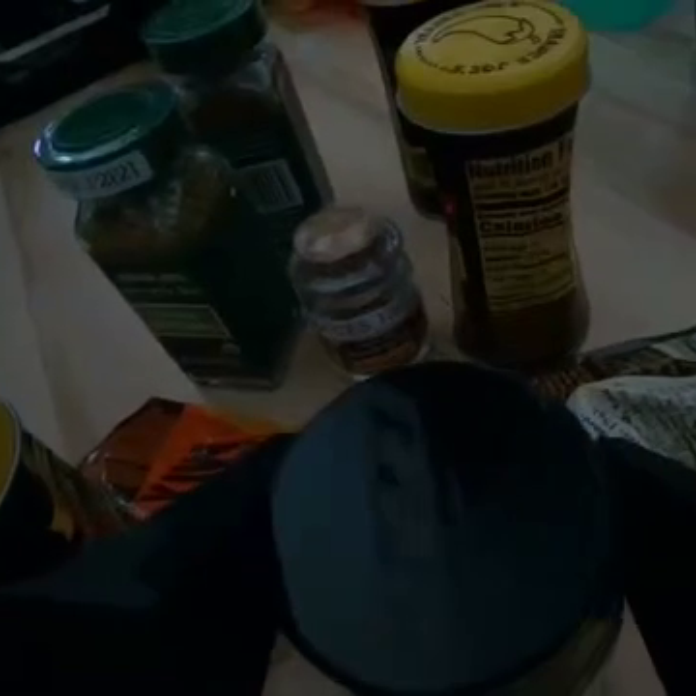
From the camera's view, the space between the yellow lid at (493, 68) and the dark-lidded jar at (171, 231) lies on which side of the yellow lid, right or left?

left

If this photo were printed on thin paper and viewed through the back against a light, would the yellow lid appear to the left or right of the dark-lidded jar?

left

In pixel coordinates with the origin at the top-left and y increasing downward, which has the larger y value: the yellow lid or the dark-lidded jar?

the dark-lidded jar

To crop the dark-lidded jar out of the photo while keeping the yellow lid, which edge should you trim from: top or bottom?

bottom

